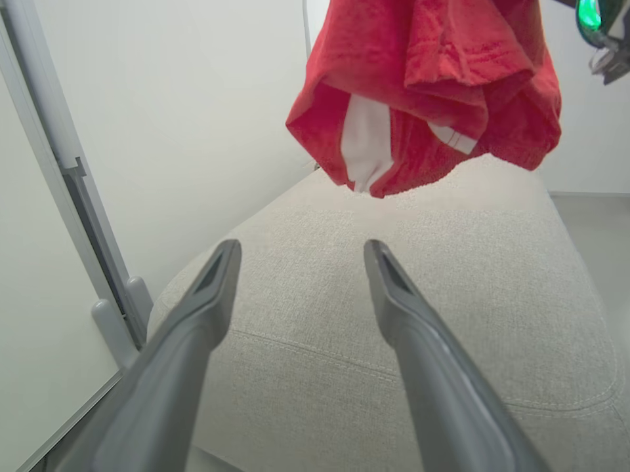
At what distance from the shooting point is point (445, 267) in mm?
369

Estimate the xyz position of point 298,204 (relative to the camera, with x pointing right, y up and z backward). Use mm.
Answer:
(-29, 58, -594)

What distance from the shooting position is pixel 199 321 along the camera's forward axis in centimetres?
7.6

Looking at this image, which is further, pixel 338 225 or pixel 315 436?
pixel 338 225

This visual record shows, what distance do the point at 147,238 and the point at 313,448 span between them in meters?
0.557

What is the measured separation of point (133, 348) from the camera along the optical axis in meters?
0.678

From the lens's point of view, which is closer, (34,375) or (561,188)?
(34,375)

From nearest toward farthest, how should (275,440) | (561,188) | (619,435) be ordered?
(619,435), (275,440), (561,188)

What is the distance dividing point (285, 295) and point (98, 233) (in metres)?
0.443

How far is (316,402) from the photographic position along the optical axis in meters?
0.311

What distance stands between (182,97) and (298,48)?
26.73 inches

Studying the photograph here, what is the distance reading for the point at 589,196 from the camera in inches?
43.43

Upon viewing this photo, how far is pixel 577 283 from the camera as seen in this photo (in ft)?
1.131

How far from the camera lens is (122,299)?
659mm

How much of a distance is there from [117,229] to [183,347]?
2.196 feet

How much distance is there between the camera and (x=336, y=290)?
0.363 meters

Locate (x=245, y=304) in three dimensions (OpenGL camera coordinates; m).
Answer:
(-0.082, -0.080, -0.379)

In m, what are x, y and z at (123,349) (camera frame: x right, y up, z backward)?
(-0.396, -0.235, -0.659)

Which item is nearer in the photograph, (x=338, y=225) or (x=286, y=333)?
(x=286, y=333)

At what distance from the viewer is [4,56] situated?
1.411 ft

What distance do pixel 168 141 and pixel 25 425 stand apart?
58.5 cm

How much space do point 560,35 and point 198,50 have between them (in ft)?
3.360

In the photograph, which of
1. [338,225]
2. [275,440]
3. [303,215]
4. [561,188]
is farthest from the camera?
[561,188]
